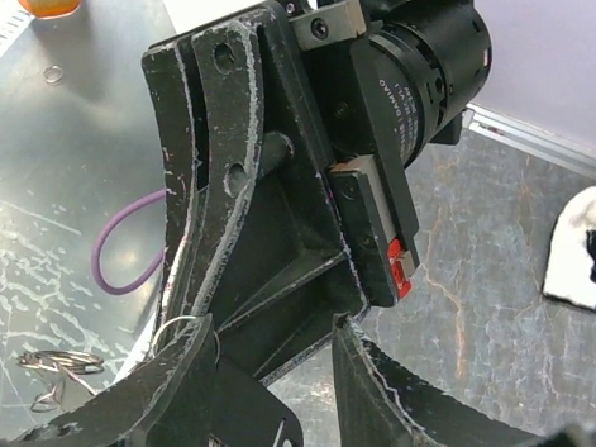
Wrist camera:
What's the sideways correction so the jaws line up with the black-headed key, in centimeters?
Left by 0.5 centimeters
